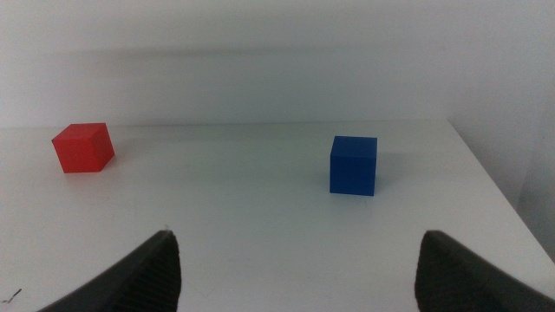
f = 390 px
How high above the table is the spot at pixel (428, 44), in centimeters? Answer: 12.2 cm
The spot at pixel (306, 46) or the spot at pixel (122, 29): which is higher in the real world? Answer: the spot at pixel (122, 29)
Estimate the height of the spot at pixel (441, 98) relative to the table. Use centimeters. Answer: 3.8 cm
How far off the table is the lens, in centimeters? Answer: 25.4 cm
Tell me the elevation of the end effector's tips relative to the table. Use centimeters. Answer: 17.1 cm
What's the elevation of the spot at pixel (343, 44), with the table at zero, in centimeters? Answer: 12.5 cm
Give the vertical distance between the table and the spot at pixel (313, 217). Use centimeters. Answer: 0.0 cm
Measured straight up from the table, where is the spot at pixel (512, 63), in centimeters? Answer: 9.1 cm
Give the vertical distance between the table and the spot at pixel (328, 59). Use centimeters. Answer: 10.3 cm
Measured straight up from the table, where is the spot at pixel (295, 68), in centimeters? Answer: 9.0 cm
